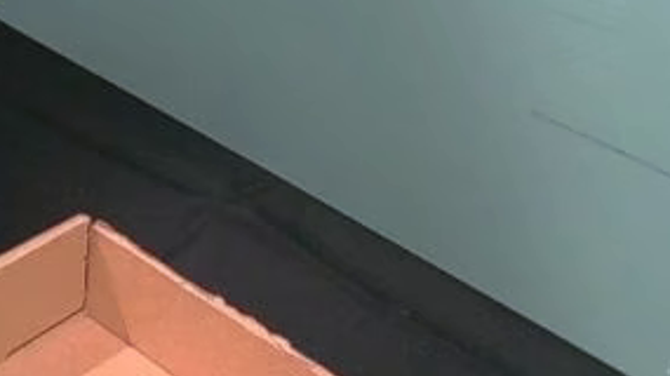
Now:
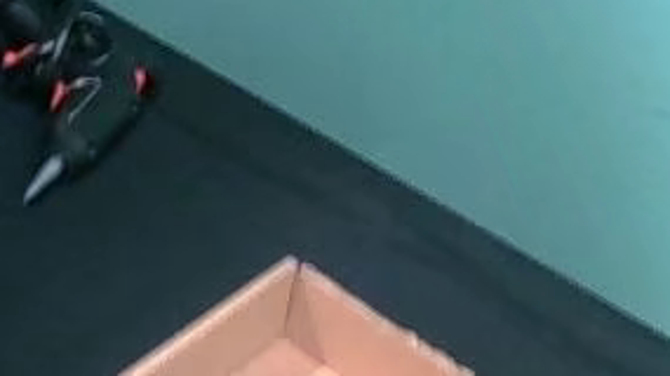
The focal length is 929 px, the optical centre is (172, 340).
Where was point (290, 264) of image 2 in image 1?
[81, 221]
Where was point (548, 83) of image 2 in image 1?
[422, 85]
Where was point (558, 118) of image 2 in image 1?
[433, 123]
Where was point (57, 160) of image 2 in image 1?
out of view
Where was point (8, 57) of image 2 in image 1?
out of view
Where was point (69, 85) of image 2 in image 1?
out of view
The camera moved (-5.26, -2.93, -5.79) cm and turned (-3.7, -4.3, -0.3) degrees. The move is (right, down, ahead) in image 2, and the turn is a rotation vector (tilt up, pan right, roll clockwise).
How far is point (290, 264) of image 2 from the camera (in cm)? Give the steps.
In image 1: (81, 221)
Lens distortion: small
Without the rotation = (81, 221) rotated by (3.7, 4.3, 0.3) degrees = (151, 160)
Disparity in x = 151 - 290 = -139 px
Pixels from centre = 151 - 172 = -21 px
Depth = (focal length · move right - pixels from centre · move ahead) / disparity = (929 · (-5.26) - (-21) · (-5.79)) / (-139) = (-4886.54 - 121.59) / (-139) = -5008.13 / (-139) = 36.0 cm
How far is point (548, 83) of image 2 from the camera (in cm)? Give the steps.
In image 1: (422, 85)
Lens distortion: small
Without the rotation = (422, 85) rotated by (3.7, 4.3, 0.3) degrees = (506, 14)
Disparity in y = 14 - 83 = -69 px
Pixels from centre = 14 - 340 = -326 px
Depth = (focal length · move down - pixels from centre · move ahead) / disparity = (929 · (-2.93) - (-326) · (-5.79)) / (-69) = (-2721.97 - 1887.54) / (-69) = -4609.51 / (-69) = 66.8 cm
